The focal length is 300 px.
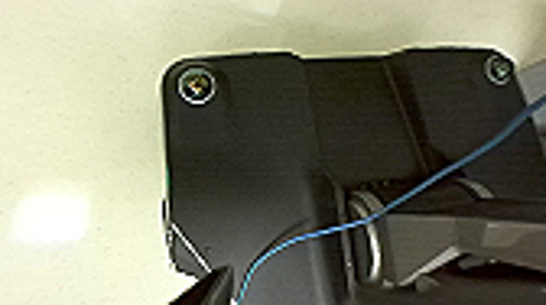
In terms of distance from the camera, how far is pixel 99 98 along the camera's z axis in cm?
69.3

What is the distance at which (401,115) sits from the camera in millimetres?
523

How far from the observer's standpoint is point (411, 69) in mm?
511

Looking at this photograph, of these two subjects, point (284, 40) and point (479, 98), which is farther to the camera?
point (284, 40)

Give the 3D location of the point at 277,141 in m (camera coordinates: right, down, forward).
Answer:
(0.007, -0.017, 0.439)

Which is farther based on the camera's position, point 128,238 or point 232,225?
point 128,238

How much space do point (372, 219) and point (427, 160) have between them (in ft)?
0.69

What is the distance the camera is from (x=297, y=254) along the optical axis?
1.305ft

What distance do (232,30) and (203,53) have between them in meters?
0.10

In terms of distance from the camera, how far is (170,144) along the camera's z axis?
0.42 metres

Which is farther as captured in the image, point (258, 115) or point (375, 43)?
point (375, 43)

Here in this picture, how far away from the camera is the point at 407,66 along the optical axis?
0.51 metres

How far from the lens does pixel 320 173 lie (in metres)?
0.43

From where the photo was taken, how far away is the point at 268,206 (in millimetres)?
411

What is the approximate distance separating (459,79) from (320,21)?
0.42m

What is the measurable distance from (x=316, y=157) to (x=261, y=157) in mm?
82

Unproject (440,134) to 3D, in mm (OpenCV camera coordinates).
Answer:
(277, -30, 488)
